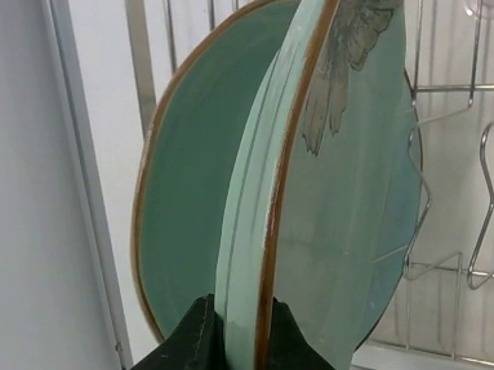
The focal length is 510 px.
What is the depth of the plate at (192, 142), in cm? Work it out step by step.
Physical size: about 12.6 cm
Opposite edges: (147, 321), (241, 8)
Apparent size = sqrt((241 - 147)^2 + (321 - 8)^2) = 327 px
Distance from the camera = focal length * physical size / apparent size = 510 * 12.6 / 327 = 19.7 cm
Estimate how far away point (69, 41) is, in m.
0.480
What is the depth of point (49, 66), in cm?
51.2
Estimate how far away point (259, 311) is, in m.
0.105
